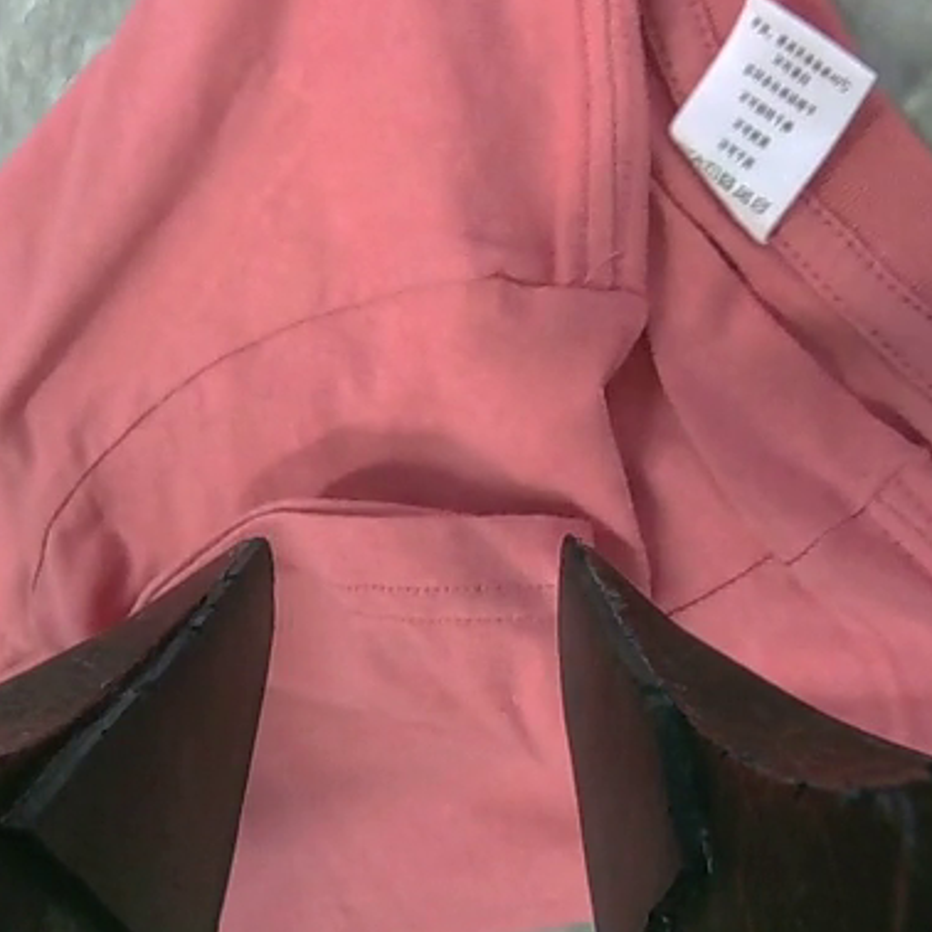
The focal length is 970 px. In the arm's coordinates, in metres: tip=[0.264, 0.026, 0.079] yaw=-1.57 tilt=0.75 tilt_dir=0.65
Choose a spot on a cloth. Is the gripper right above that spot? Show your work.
Cloth: pixel (358, 274)
Going straight down, the gripper lands at: (545, 472)
Gap right in the image ~ -0.051 m
Gap up in the image ~ 0.034 m
Image right, in the arm's axes = (cos(yaw), sin(yaw)) = (cos(-1.57), sin(-1.57)) = (0.001, -1.000)
Image up, in the arm's axes = (-sin(yaw), cos(yaw)) = (1.000, 0.001)
Move = gap right * image right + gap up * image up = -0.051 * (0.001, -1.000) + 0.034 * (1.000, 0.001) = (0.034, 0.051) m
New position = tip + move = (0.264, 0.026) + (0.034, 0.051) = (0.298, 0.077) m
Length of the move = sqrt(0.034**2 + 0.051**2) = 0.061 m
Lined up (within 0.02 m)? 0.061 >= 0.02, so no
